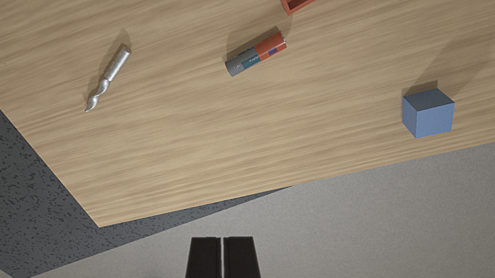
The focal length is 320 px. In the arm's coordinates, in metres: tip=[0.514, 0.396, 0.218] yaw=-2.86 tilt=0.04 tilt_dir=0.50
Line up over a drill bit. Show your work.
Drill bit: at (110, 76)
Going straight down, the gripper lands at: (229, 25)
Gap right in the image ≈ -0.135 m
Gap up in the image ≈ -0.050 m
Image right, in the arm's axes = (cos(yaw), sin(yaw)) = (cos(-2.86), sin(-2.86)) = (-0.961, -0.278)
Image up, in the arm's axes = (-sin(yaw), cos(yaw)) = (0.278, -0.961)
Move = gap right * image right + gap up * image up = -0.135 * (-0.961, -0.278) + (-0.050) * (0.278, -0.961) = (0.116, 0.086) m
New position = tip + move = (0.514, 0.396) + (0.116, 0.086) = (0.630, 0.482) m
Distance to move = sqrt(0.116^2 + 0.086^2) = 0.144 m
Lined up to begin with (within 0.02 m)? 0.144 >= 0.02, so no
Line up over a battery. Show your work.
Battery: at (256, 54)
Going straight down, the gripper lands at: (229, 25)
Gap right in the image ≈ 0.028 m
Gap up in the image ≈ -0.025 m
Image right, in the arm's axes = (cos(yaw), sin(yaw)) = (cos(-2.86), sin(-2.86)) = (-0.961, -0.278)
Image up, in the arm's axes = (-sin(yaw), cos(yaw)) = (0.278, -0.961)
Move = gap right * image right + gap up * image up = 0.028 * (-0.961, -0.278) + (-0.025) * (0.278, -0.961) = (-0.034, 0.016) m
New position = tip + move = (0.514, 0.396) + (-0.034, 0.016) = (0.480, 0.412) m
Distance to move = sqrt((-0.034)^2 + 0.016^2) = 0.038 m
Lined up to begin with (within 0.02 m)? 0.038 >= 0.02, so no
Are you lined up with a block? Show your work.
Block: at (428, 113)
Going straight down, the gripper lands at: (229, 25)
Gap right in the image ≈ 0.215 m
Gap up in the image ≈ -0.083 m
Image right, in the arm's axes = (cos(yaw), sin(yaw)) = (cos(-2.86), sin(-2.86)) = (-0.961, -0.278)
Image up, in the arm's axes = (-sin(yaw), cos(yaw)) = (0.278, -0.961)
Move = gap right * image right + gap up * image up = 0.215 * (-0.961, -0.278) + (-0.083) * (0.278, -0.961) = (-0.230, 0.020) m
New position = tip + move = (0.514, 0.396) + (-0.230, 0.020) = (0.284, 0.416) m
Distance to move = sqrt((-0.230)^2 + 0.020^2) = 0.231 m
Lined up (within 0.02 m)? 0.231 >= 0.02, so no
